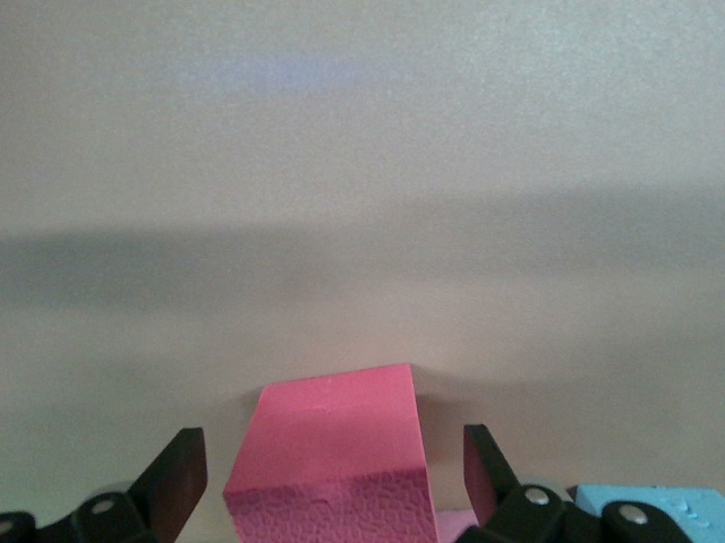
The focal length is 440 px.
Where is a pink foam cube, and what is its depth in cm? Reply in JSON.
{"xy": [331, 470], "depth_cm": 13.0}
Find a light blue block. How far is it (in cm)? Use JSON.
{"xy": [696, 509], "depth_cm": 17.7}
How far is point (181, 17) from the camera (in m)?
0.145
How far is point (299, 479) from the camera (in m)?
0.129
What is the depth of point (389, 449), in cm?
13.4
